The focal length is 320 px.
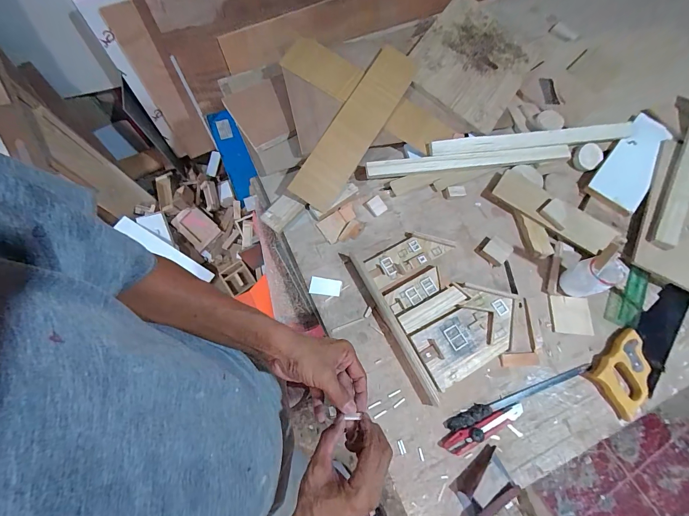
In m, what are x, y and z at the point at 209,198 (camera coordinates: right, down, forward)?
(-0.652, -0.290, 1.542)

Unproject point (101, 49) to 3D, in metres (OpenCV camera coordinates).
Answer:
(-0.938, -0.805, 1.232)

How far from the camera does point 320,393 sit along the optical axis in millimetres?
425

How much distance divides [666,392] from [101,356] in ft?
3.014

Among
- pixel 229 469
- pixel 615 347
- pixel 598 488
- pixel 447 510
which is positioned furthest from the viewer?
pixel 598 488

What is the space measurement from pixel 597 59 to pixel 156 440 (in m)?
1.299

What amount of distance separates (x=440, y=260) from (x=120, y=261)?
57.3 cm

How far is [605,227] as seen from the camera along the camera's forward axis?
0.737 m

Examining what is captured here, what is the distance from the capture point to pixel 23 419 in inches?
6.20

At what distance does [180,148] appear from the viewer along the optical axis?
1578mm

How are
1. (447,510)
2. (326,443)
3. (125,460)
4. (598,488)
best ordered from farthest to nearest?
(598,488) → (447,510) → (326,443) → (125,460)

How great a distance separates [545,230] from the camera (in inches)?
28.30

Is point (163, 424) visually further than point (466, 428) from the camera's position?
No

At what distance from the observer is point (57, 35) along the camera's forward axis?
1193mm

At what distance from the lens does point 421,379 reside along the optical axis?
0.606 meters

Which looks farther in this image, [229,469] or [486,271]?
[486,271]

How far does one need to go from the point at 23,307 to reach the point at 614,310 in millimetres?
911

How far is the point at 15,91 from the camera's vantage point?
107.8cm

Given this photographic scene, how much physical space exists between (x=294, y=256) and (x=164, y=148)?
123.2 cm

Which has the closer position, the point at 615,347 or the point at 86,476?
the point at 86,476

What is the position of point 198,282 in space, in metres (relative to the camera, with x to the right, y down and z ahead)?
(-0.182, 0.030, 0.397)

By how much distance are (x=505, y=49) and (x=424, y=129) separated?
31.7cm

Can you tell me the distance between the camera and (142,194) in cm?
149.5
